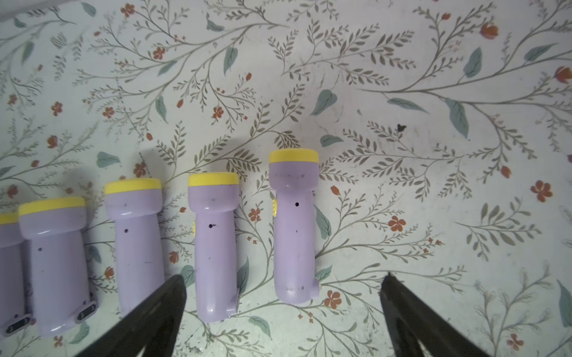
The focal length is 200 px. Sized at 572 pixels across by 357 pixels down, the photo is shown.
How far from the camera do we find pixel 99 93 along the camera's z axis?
0.808 ft

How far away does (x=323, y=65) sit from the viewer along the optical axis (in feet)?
0.710

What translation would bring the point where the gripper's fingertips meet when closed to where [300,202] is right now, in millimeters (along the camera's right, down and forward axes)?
(14, -29, 75)

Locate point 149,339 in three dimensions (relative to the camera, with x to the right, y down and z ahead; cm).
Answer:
(-4.9, 5.6, 7.3)

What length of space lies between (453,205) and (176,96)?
1.015ft

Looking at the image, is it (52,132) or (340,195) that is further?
(52,132)

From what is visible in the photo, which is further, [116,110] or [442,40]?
[116,110]

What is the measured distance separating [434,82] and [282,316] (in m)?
0.265

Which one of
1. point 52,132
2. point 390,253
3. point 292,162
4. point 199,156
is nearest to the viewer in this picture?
point 292,162

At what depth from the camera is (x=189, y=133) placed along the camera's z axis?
227 millimetres

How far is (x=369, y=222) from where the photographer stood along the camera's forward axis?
0.194 metres

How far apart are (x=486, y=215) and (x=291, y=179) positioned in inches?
7.19

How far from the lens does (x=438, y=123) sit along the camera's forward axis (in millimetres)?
196

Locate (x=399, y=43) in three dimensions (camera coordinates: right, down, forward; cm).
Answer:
(12.1, -12.8, 20.9)

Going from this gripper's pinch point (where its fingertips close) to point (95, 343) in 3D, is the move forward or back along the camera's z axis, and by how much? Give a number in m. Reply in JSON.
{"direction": "back", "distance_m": 0.036}

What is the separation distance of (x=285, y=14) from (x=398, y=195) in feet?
0.729

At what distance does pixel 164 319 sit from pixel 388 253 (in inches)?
7.23

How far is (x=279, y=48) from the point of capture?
8.85 inches

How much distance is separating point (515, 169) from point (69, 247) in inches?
17.35

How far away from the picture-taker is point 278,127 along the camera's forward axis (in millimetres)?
215

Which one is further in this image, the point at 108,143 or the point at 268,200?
the point at 108,143

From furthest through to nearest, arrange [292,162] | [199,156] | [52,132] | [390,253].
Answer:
[52,132] → [199,156] → [390,253] → [292,162]

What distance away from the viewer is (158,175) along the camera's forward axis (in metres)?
0.226

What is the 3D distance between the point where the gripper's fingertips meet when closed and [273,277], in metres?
0.116

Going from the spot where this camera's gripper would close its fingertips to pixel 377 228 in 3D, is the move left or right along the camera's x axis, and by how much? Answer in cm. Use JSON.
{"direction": "right", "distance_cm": 9.0}

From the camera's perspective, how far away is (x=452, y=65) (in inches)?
7.88

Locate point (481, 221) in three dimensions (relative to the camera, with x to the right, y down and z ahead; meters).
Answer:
(0.181, 0.039, 0.182)
